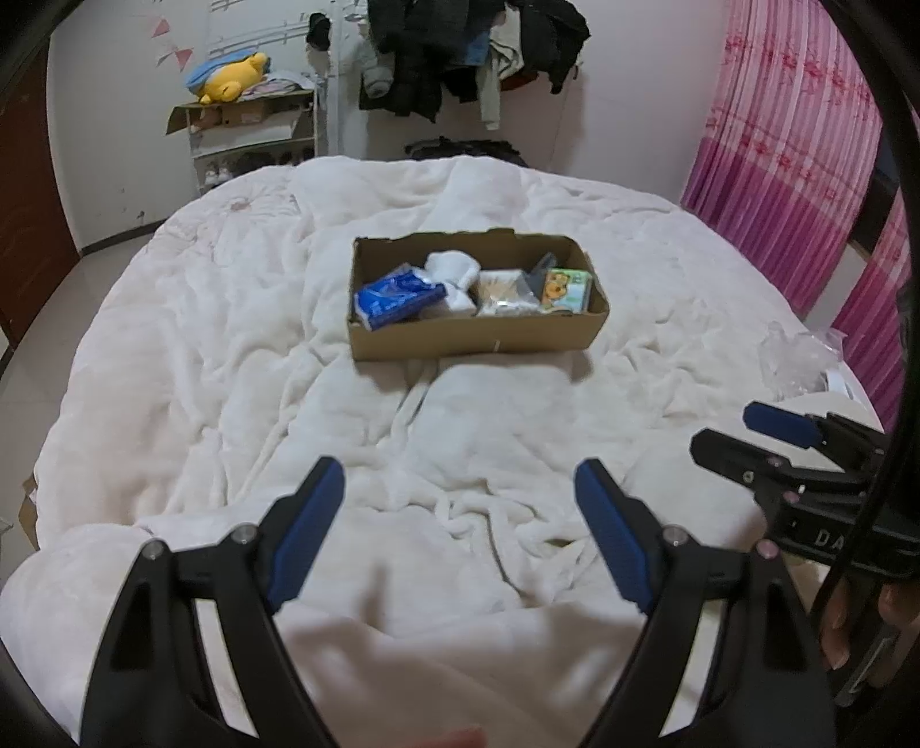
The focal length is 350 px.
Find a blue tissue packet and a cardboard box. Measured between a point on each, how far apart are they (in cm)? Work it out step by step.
Blue tissue packet: at (394, 297), depth: about 29.1 cm
Cardboard box: at (499, 248), depth: about 39.5 cm
Offset across the image: about 13.3 cm
Depth offset = 39.5 - 29.1 = 10.4 cm
Distance = sqrt(offset across the image^2 + depth offset^2) = sqrt(13.3^2 + 10.4^2) = 16.9 cm
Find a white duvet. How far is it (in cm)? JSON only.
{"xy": [458, 598], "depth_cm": 19.3}
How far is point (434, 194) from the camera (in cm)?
70.0
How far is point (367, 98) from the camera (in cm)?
126.3
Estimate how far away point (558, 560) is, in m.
0.218
